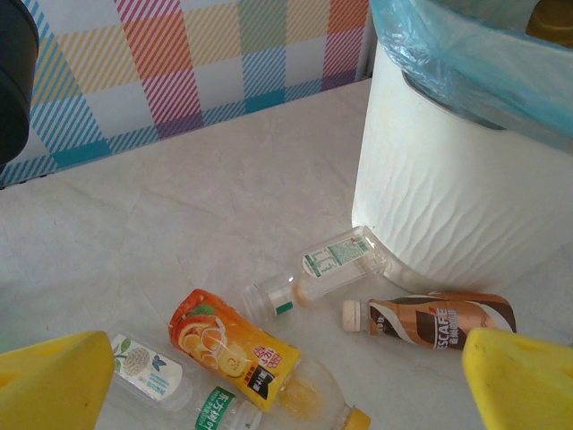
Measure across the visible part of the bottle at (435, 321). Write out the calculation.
Physical span: about 16.2 cm
Edges: (343, 321), (515, 321)
Apparent span = 515 - 343 = 172 px
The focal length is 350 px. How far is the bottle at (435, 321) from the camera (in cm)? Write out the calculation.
Depth = focal length * physical span / apparent span = 350 * 16.2 / 172 = 33.0 cm
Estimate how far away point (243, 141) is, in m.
0.58
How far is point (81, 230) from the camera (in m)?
0.47
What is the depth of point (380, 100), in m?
0.30
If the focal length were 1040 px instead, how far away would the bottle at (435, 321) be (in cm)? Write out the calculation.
Depth = focal length * physical span / apparent span = 1040 * 16.2 / 172 = 98.0 cm
